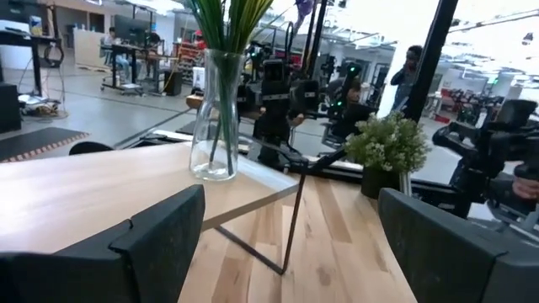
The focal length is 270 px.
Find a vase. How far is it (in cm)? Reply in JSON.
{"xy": [214, 147], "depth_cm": 31.0}
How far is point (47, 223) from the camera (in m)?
0.199
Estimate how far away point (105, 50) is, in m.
4.811
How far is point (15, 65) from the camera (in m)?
3.516
